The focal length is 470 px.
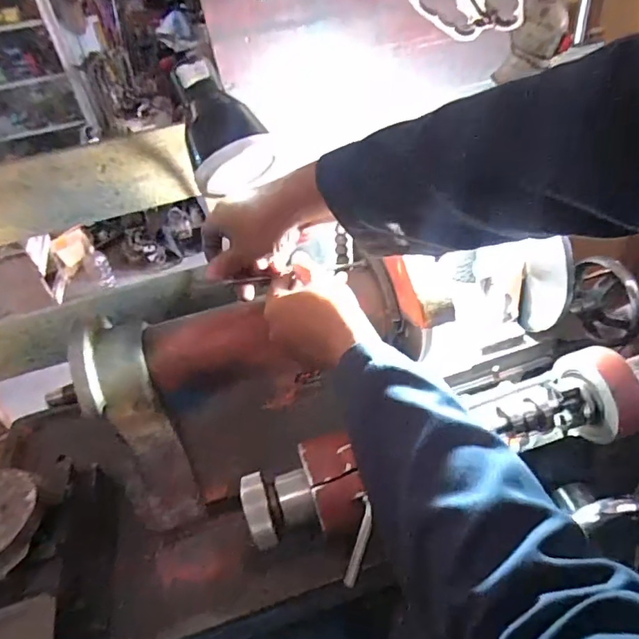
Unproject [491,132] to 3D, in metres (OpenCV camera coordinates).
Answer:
(0.114, -0.123, 0.312)

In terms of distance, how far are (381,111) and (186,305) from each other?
0.454m

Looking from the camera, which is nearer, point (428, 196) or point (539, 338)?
point (428, 196)

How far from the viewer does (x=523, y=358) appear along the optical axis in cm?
62.9

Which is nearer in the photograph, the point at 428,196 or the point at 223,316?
the point at 428,196

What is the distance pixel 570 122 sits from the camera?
11.26 inches

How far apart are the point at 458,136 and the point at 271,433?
38.7cm

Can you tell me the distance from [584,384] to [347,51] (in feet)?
1.718

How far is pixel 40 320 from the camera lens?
771 millimetres

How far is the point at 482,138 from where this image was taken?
0.315 metres

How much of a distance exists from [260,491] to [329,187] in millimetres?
250

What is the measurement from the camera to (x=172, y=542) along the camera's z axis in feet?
1.955

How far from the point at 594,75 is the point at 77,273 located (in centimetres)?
212.9

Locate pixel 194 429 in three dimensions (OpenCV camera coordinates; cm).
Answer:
(-14.2, 12.5, 53.6)

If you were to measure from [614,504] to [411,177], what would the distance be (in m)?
0.367

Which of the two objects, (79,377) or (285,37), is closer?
(79,377)

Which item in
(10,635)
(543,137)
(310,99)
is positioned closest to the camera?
(543,137)

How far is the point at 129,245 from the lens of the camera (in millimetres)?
2102

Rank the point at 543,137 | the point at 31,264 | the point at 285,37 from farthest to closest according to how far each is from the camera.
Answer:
the point at 31,264 → the point at 285,37 → the point at 543,137

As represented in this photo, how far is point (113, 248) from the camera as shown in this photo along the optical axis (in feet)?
6.836

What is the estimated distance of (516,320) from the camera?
61.5cm

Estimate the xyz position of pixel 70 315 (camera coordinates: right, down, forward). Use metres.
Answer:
(-0.417, -0.007, 0.791)

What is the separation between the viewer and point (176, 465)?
0.541m
